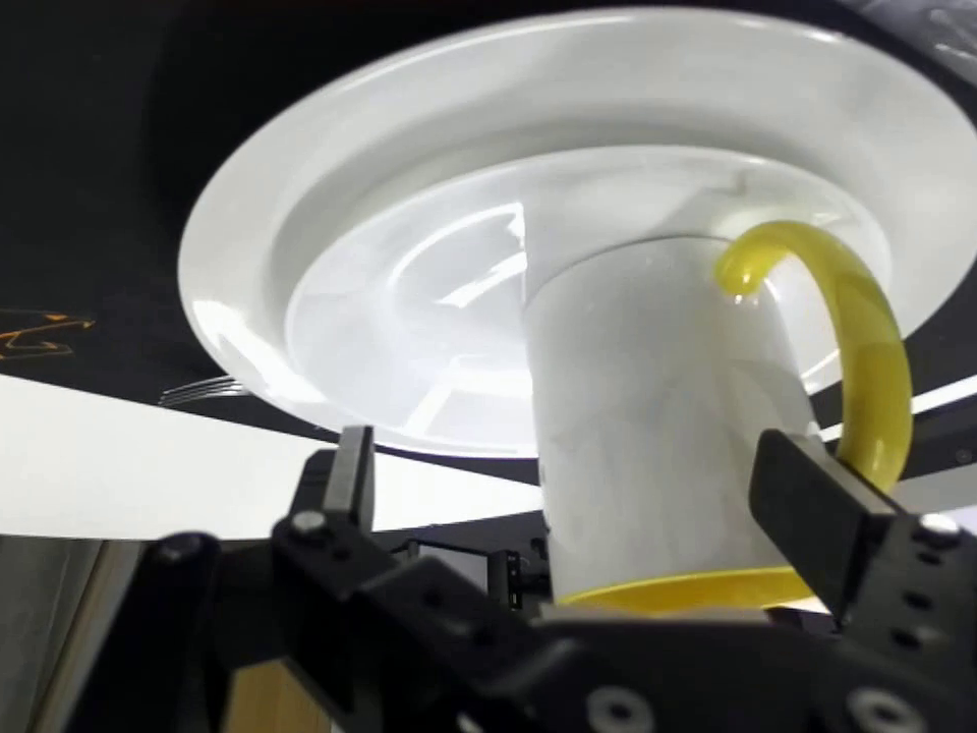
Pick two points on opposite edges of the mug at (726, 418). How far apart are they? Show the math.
Actual size ≈ 9.3 cm
Opposite edges: (538, 438), (909, 399)
Size in the image = √((909 - 538)² + (438 - 399)²) = 373 px
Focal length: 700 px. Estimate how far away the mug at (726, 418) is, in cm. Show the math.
Distance = focal length · actual size / size in the image = 700 · 9.3 / 373 = 17.5 cm
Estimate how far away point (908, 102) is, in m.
0.148
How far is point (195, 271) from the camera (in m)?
0.205
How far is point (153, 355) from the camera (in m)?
0.306
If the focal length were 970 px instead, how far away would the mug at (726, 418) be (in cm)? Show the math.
Distance = focal length · actual size / size in the image = 970 · 9.3 / 373 = 24.2 cm
